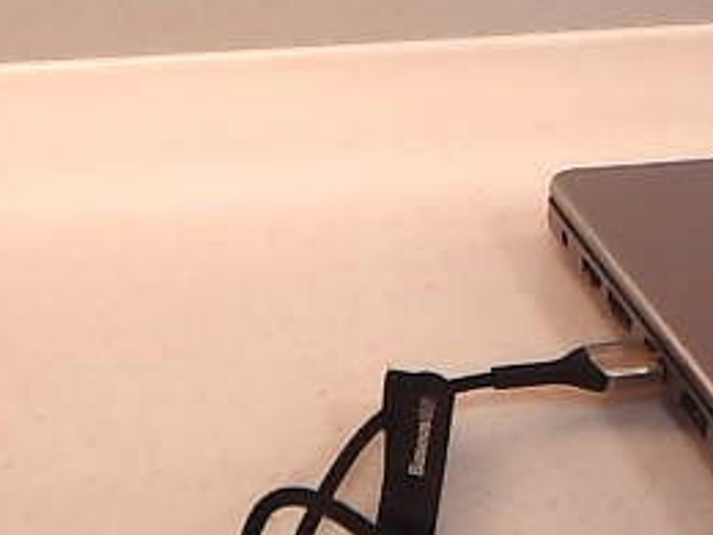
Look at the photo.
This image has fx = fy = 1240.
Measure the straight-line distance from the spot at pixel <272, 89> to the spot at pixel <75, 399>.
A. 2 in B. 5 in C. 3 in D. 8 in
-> D
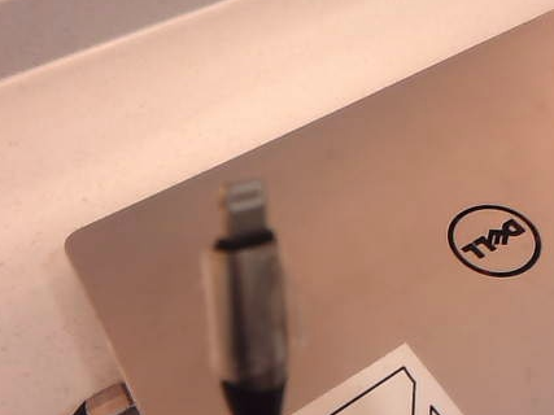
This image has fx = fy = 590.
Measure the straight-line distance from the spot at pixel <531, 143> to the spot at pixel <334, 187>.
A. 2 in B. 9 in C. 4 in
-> C
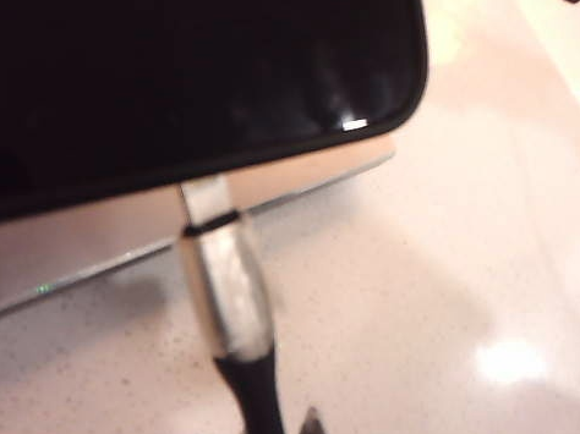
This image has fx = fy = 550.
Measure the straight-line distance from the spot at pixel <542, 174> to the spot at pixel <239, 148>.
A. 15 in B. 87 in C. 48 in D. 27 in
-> A
